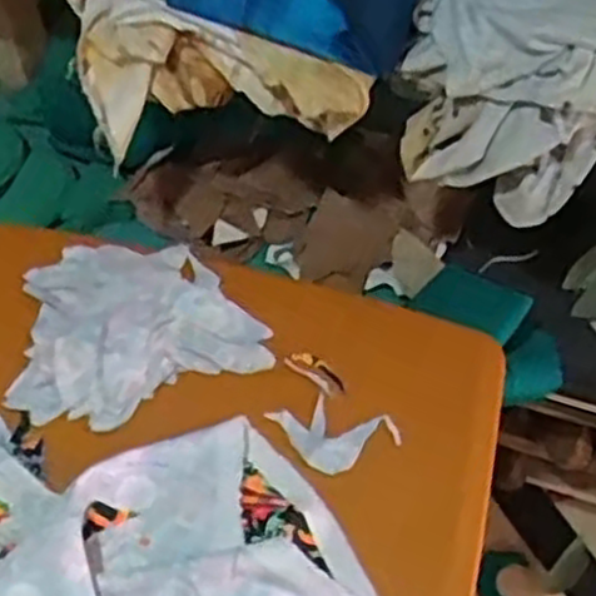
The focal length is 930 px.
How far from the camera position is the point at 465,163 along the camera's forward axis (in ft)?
2.299

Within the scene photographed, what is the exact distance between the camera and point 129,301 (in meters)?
0.765

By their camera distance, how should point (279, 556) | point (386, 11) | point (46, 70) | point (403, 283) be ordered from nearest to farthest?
point (279, 556) → point (386, 11) → point (403, 283) → point (46, 70)

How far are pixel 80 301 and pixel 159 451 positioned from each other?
6.44 inches

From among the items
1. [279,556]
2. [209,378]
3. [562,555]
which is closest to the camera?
[279,556]

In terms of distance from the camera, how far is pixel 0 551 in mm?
630

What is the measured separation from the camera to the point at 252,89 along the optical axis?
72.6cm

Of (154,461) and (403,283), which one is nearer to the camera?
(154,461)

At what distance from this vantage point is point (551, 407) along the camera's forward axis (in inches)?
33.91

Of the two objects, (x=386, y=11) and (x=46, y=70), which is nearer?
(x=386, y=11)

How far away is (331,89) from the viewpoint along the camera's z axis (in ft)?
2.287

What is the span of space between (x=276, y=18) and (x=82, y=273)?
266 mm

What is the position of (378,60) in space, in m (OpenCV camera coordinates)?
(0.062, -0.180, 0.704)

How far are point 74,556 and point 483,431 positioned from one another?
0.337 metres

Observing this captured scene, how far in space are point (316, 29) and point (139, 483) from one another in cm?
35.0

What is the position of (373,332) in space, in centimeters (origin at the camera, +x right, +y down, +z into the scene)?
(6.0, 2.7, 73.3)

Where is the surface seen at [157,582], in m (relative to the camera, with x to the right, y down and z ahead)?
(-0.088, 0.180, 0.594)

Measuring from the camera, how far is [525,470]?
121.5 cm

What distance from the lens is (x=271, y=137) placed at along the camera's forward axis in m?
0.964

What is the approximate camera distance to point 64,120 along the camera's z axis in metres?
1.035

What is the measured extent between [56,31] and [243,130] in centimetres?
24.0

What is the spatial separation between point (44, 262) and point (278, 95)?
24.8 centimetres

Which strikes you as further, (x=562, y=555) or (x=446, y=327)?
(x=562, y=555)
